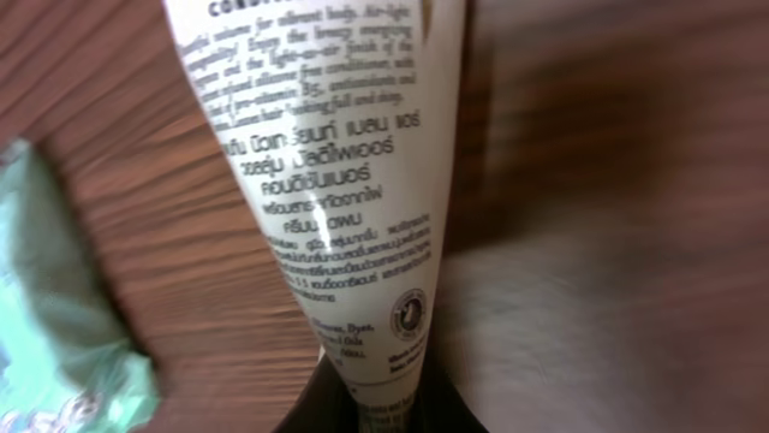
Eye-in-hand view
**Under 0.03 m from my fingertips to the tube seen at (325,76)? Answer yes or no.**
No

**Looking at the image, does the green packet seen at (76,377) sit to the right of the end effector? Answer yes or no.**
No

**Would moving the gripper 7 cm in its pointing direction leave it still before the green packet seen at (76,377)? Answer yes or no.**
No

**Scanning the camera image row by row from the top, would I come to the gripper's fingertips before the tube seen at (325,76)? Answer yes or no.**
No

